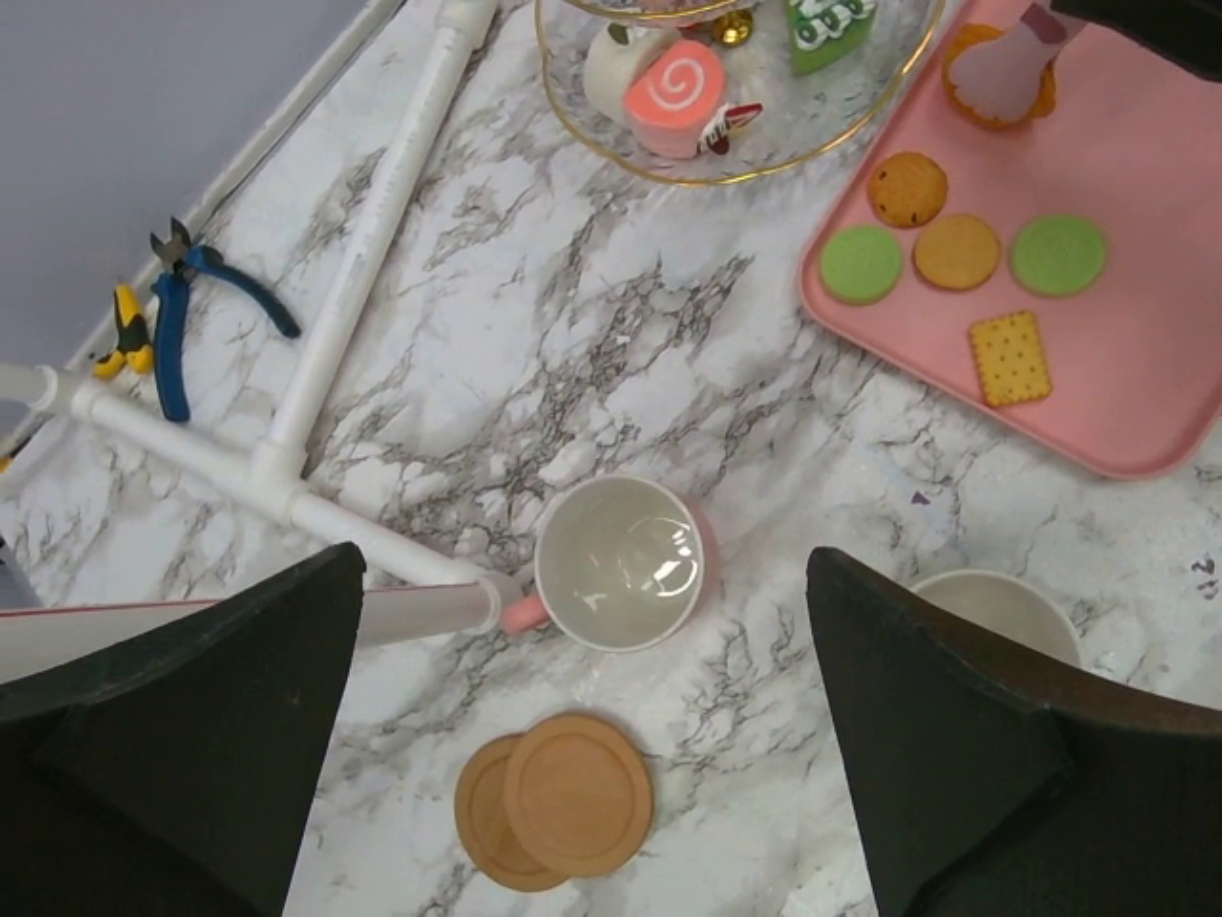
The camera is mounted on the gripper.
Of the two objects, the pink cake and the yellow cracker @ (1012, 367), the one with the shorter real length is the yellow cracker.
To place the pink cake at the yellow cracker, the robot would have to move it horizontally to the right in the image.
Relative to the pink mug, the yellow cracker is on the right in the image.
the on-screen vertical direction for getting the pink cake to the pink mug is down
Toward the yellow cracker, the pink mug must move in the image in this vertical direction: up.
